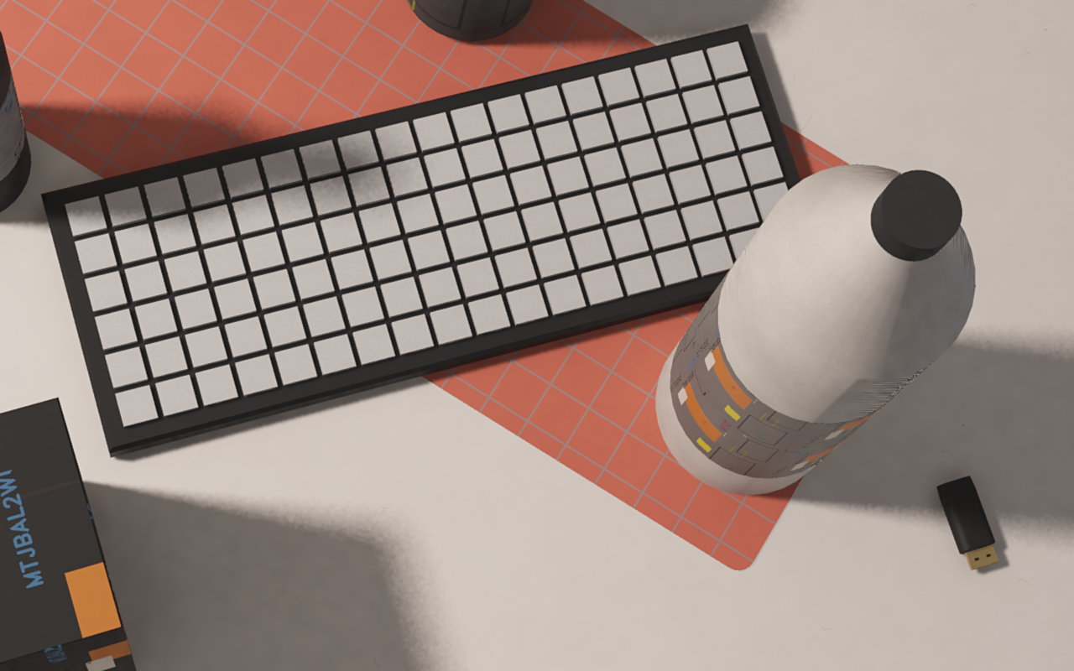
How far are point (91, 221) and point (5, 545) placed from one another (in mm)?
236

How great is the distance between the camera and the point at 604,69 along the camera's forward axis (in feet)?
3.903

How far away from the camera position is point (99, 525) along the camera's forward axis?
3.661 ft

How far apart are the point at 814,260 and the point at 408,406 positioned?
295 mm

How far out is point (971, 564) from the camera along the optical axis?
3.789 feet

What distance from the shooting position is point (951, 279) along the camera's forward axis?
0.914m

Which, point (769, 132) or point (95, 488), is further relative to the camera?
point (769, 132)

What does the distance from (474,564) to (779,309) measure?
0.263m

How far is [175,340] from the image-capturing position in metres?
1.125

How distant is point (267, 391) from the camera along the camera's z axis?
1.127 m

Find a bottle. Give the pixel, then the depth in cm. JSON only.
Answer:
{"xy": [817, 325], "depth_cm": 92.2}

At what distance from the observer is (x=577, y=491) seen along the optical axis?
1.148 meters

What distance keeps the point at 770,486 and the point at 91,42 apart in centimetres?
39.3

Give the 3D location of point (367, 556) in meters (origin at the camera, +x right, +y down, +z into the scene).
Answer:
(-0.079, 0.103, 1.128)

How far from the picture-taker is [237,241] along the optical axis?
1.144 m

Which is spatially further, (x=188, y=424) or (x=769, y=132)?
(x=769, y=132)

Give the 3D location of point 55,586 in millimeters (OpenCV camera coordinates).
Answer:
(-187, 98, 940)

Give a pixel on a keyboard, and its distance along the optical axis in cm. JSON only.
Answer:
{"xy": [417, 236], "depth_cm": 115.2}
